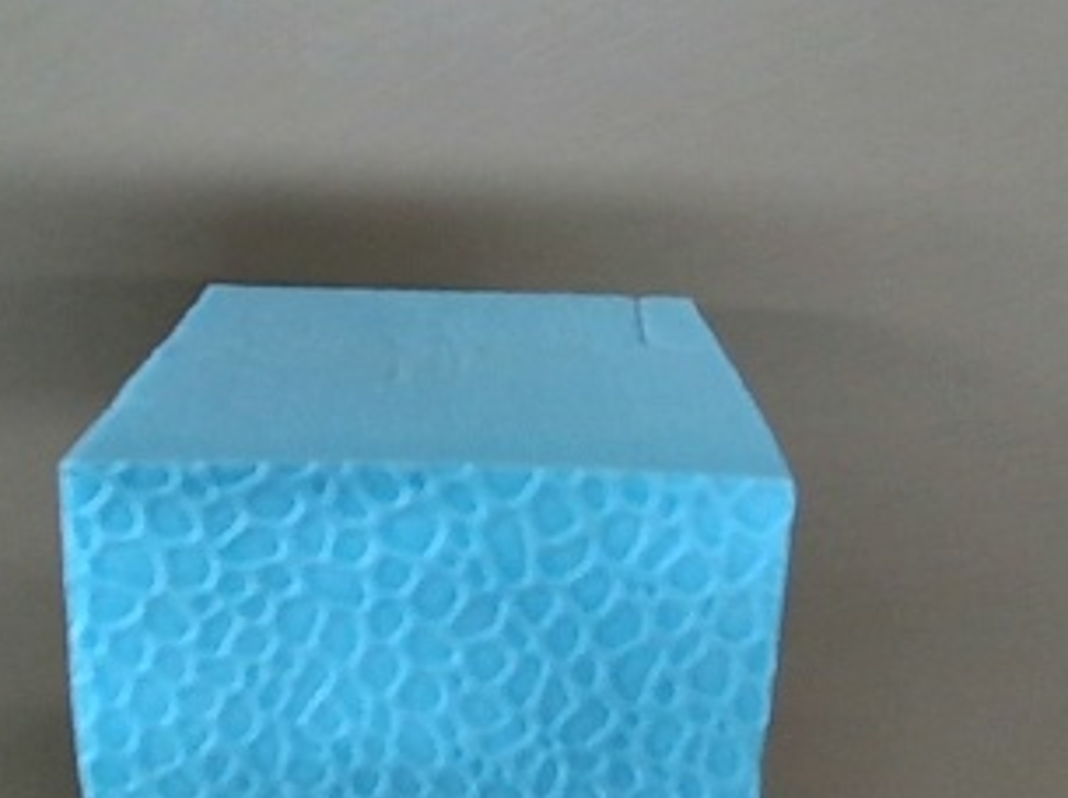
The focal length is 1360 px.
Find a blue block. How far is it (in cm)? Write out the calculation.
Pixel: (428, 558)
Opposite edges: (76, 683), (773, 678)
Size in pixels = sqrt((773 - 76)^2 + (683 - 678)^2) = 697 px
Physical size: about 6.1 cm
Depth = focal length * physical size / size in pixels = 1360 * 6.1 / 697 = 11.9 cm
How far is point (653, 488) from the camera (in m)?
0.11
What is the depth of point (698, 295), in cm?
19.1
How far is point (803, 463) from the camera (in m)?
0.20
